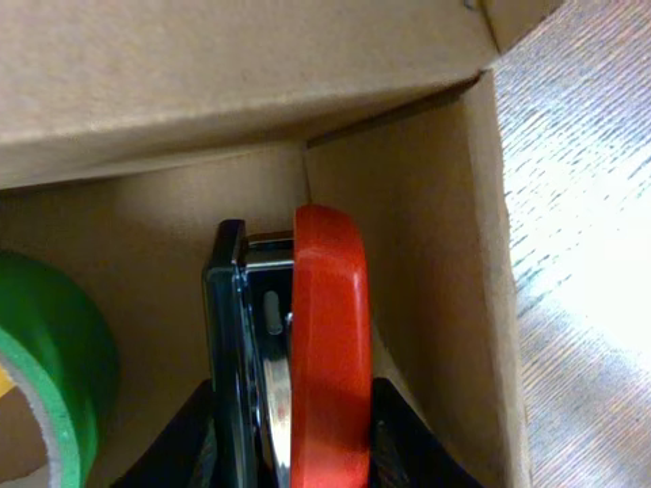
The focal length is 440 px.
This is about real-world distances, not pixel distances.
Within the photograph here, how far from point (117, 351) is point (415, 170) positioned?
12.1cm

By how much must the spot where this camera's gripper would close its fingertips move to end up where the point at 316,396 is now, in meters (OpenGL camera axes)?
(0.005, 0.009, 0.022)

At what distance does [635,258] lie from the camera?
197 mm

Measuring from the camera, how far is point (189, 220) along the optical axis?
14.8 centimetres

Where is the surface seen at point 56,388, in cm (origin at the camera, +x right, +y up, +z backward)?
(-6.2, -3.3, -9.7)

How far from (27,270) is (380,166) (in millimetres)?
106

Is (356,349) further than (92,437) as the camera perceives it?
No

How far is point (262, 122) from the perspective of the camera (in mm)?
70

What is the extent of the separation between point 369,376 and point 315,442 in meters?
0.015

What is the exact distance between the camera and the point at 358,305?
0.241 feet

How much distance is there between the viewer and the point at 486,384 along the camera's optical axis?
7.1 cm

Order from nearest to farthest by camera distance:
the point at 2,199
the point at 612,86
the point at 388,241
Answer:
the point at 388,241 → the point at 2,199 → the point at 612,86

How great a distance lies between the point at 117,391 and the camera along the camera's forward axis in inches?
5.74

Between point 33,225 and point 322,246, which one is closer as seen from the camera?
point 322,246

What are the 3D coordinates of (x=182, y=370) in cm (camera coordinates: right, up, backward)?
(-5.1, -4.5, -15.4)

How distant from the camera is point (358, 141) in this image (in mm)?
107

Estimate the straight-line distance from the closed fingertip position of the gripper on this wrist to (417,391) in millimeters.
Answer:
28

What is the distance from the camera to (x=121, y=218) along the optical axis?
0.142 m

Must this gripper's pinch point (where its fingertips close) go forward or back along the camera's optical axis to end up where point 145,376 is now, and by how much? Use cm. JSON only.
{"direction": "forward", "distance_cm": 5.6}

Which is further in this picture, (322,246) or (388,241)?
(388,241)

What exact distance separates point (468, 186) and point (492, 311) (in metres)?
0.019

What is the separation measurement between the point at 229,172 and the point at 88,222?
0.161 ft

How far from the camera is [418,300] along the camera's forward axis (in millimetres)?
91

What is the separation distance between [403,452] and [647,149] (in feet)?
0.619

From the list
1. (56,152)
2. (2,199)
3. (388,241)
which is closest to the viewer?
(56,152)

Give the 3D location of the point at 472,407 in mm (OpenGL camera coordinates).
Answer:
(25, -28, -77)

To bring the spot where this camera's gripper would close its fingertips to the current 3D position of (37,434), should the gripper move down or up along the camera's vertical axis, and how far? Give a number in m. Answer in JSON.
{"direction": "down", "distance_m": 0.032}
